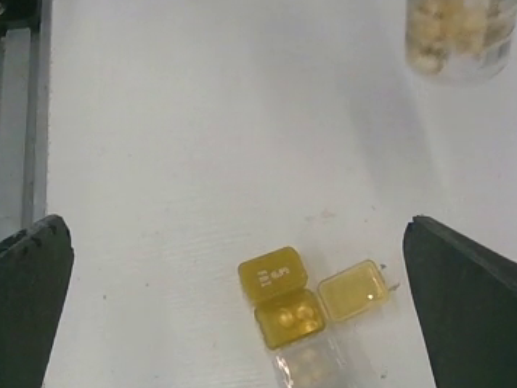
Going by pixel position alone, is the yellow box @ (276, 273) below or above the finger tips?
The yellow box @ (276, 273) appears below the finger tips in the image.
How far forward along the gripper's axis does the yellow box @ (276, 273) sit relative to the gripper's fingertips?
Estimated 9.4 cm.
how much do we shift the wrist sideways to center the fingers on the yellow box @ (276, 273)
For the yellow box @ (276, 273): 2.2 cm to the right.
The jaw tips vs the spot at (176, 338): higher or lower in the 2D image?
In the 2D image, the jaw tips appear higher than the spot at (176, 338).
